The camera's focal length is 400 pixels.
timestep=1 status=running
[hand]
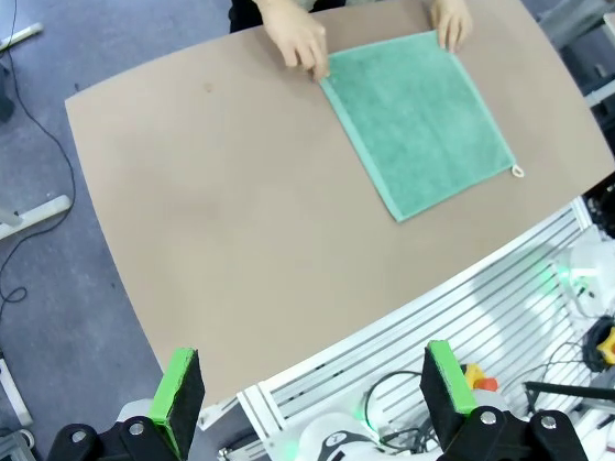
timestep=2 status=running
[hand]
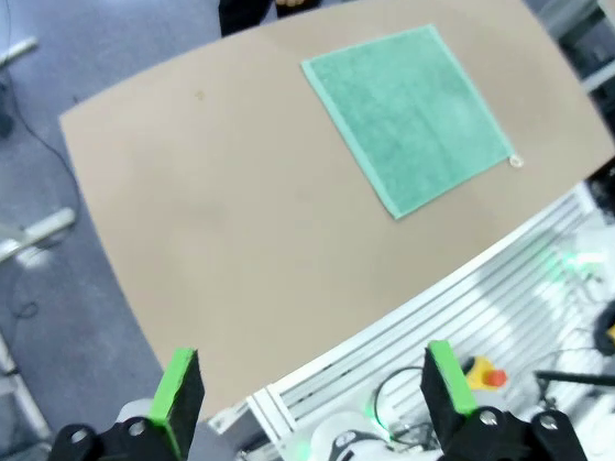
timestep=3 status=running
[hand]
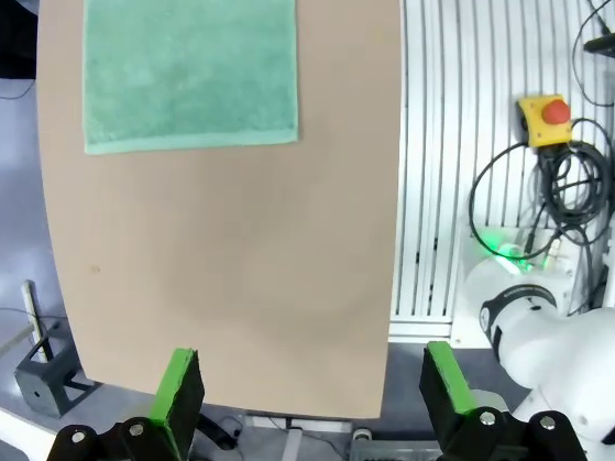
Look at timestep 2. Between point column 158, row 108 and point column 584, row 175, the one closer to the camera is point column 158, row 108.
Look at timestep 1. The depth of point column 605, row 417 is 79.5cm.
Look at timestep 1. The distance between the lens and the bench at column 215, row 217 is 63.4cm.
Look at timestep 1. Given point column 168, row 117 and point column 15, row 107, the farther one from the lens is point column 15, row 107.
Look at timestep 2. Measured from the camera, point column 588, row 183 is 190.6cm away.
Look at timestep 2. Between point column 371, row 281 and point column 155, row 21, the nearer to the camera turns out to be point column 371, row 281.
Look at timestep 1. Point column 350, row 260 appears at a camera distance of 66.3cm.
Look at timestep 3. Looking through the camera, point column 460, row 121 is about 61.8cm away.
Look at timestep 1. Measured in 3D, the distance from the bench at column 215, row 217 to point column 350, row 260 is 23.4cm.
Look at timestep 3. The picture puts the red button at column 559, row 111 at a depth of 49.1cm.
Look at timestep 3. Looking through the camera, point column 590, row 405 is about 28.8cm away.
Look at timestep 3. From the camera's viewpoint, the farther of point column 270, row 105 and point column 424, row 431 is point column 424, row 431.
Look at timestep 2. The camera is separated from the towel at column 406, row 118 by 73.5cm.
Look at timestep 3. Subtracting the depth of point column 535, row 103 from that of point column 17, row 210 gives 113.7cm.
